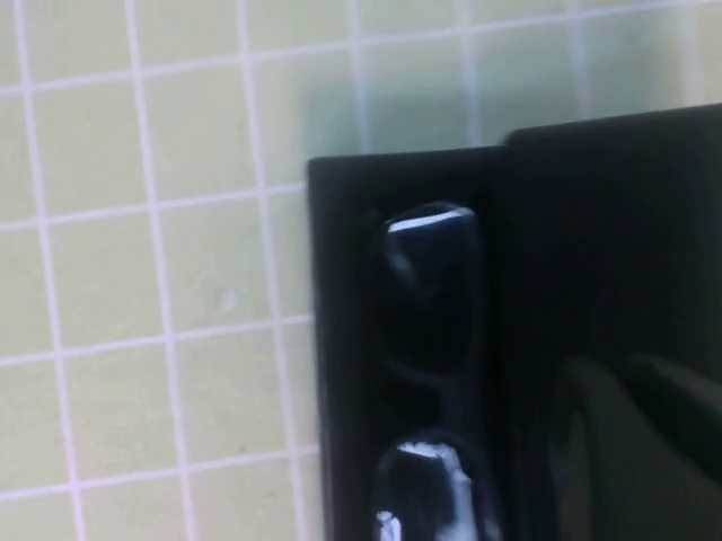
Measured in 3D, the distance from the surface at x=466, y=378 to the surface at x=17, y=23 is 22.1 centimetres.
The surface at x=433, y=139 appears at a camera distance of 27.5 centimetres.
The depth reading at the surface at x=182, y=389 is 27.2 centimetres.
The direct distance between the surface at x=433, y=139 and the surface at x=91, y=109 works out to 13.5 centimetres.
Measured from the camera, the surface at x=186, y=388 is 27.2 centimetres away.
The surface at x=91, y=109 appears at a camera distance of 27.1 centimetres.
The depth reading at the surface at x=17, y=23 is 27.0 centimetres.
